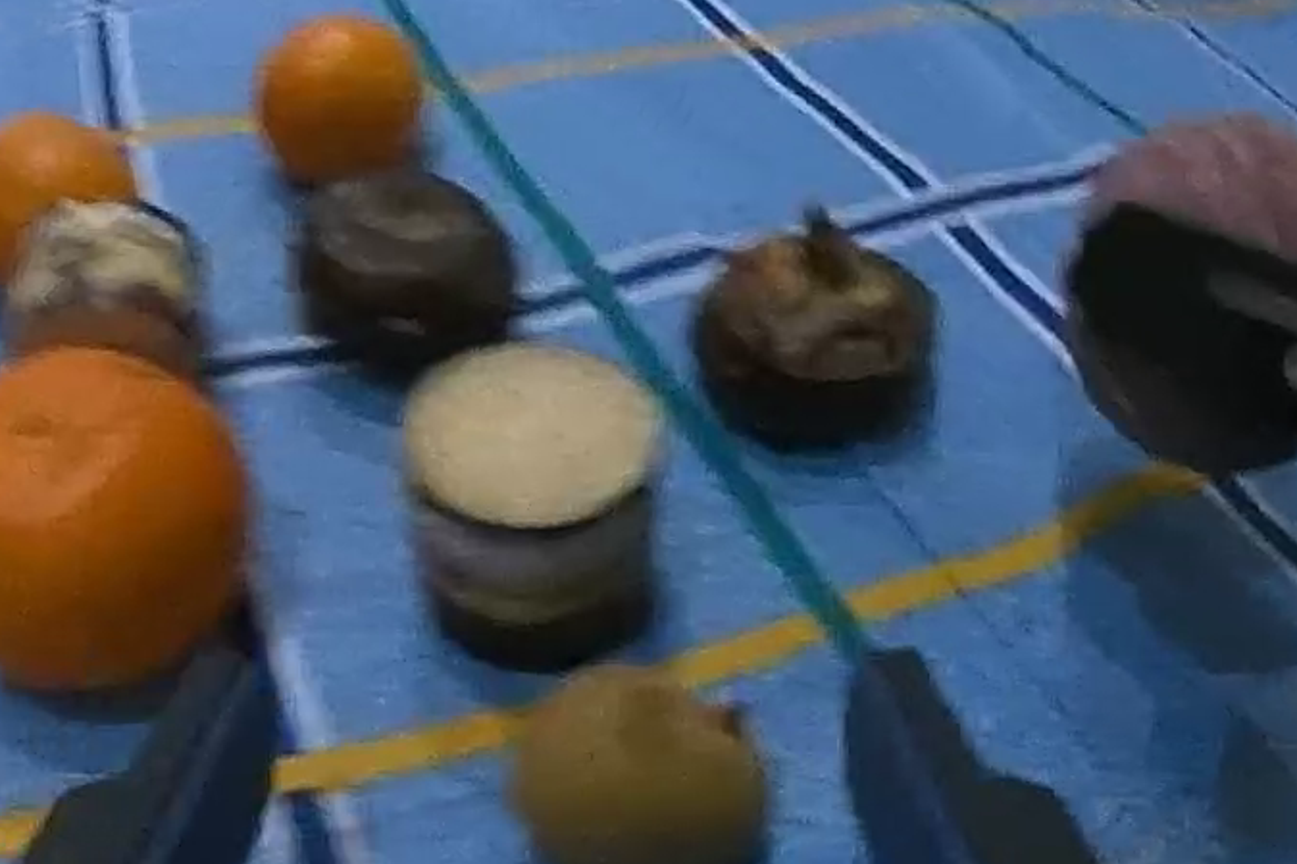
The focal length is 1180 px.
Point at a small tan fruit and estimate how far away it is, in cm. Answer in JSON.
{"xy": [641, 776], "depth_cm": 12.0}
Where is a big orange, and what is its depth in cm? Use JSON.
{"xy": [83, 512], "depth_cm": 13.3}
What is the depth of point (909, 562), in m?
0.17
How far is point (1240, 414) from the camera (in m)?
0.13
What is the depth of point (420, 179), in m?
0.20
